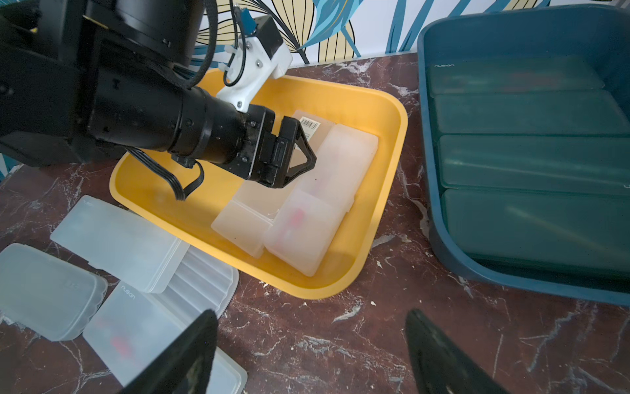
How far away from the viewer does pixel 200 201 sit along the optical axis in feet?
1.107

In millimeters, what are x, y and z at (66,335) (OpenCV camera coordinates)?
(-298, 162, 270)

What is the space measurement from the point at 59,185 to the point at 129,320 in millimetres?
350

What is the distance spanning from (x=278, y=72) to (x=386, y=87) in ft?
0.775

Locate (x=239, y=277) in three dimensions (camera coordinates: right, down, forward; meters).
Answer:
(-0.088, 0.098, 0.280)

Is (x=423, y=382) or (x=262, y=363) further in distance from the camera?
(x=262, y=363)

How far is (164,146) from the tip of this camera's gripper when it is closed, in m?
0.157

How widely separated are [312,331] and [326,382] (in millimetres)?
43

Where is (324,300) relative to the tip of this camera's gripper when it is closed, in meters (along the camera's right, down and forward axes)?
(0.017, 0.062, 0.156)

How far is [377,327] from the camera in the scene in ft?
0.758

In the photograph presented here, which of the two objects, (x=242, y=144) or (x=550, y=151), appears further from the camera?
(x=550, y=151)

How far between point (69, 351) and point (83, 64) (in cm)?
34.0

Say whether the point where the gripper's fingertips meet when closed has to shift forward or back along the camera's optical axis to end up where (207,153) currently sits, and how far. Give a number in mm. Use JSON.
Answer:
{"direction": "forward", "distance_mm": 97}

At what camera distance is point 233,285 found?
263mm

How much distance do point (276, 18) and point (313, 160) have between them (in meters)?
0.326

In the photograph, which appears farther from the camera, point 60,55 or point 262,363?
point 262,363

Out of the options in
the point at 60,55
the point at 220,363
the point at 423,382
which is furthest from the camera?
the point at 220,363

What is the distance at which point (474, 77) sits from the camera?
12.69 inches

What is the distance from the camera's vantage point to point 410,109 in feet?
1.165

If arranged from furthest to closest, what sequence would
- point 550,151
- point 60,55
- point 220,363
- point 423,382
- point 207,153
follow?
1. point 550,151
2. point 220,363
3. point 207,153
4. point 60,55
5. point 423,382

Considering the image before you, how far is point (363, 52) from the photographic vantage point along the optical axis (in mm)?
463

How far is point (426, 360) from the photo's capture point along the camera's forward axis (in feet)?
0.260

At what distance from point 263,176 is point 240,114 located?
5.9 cm

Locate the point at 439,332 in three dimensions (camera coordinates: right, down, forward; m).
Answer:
(0.045, 0.045, 0.077)

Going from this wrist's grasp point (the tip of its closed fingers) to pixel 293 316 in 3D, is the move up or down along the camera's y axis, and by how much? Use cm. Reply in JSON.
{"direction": "down", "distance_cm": 7.8}

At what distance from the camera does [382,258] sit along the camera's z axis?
26.0cm

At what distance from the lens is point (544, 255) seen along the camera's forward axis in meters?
0.207
